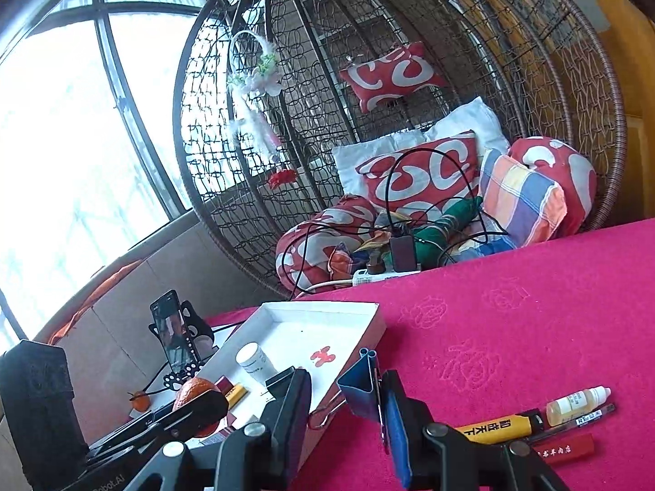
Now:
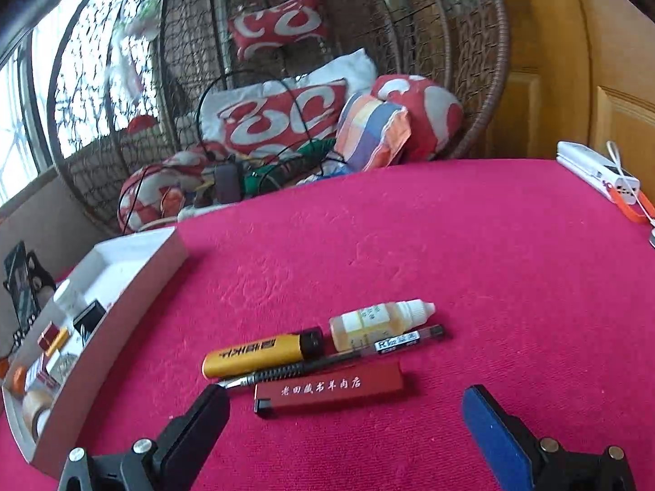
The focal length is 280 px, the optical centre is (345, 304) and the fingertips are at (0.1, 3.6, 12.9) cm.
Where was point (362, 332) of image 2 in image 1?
[570, 414]
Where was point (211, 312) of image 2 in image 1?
[435, 391]
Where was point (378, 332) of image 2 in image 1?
[579, 413]
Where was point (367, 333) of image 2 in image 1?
[573, 413]
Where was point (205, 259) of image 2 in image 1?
[408, 335]
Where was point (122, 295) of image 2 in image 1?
[344, 369]
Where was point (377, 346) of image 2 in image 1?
[577, 421]
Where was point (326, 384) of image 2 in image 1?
[549, 451]
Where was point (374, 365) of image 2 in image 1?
[576, 435]
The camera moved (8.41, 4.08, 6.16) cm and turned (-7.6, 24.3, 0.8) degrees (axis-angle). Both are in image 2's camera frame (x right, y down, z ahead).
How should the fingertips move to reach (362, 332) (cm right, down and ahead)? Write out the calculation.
Match in image 1: (570, 414)
Lens distortion: too large to triangulate
Depth by eye ≈ 15.0 cm
Right of the camera = (x - centre x) × depth / focal length = (362 - 345) × 15.0 / 280 = 0.9 cm
Down from the camera = (y - centre y) × depth / focal length = (332 - 304) × 15.0 / 280 = 1.5 cm
From the fingertips = (right, down, depth) - fingertips = (0.9, 1.5, 15.0) - (0.1, 3.6, 12.9) = (0.8, -2.1, 2.1) cm
If I closed now, would that point be between the fingertips? no
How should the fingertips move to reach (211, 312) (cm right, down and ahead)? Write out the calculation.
Match in image 1: (435, 391)
Lens distortion: too large to triangulate
Depth by eye ≈ 21.1 cm
Right of the camera ≈ -11.0 cm
Down from the camera ≈ 0.7 cm
From the fingertips = (right, down, depth) - fingertips = (-11.0, 0.7, 21.1) - (0.1, 3.6, 12.9) = (-11.1, -2.9, 8.2) cm
If I closed now, would that point be between the fingertips? no
